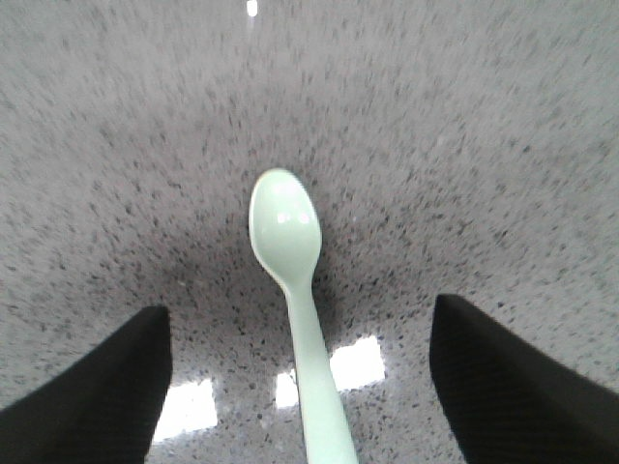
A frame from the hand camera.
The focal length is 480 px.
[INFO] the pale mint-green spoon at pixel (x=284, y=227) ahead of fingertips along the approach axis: 10.4 centimeters
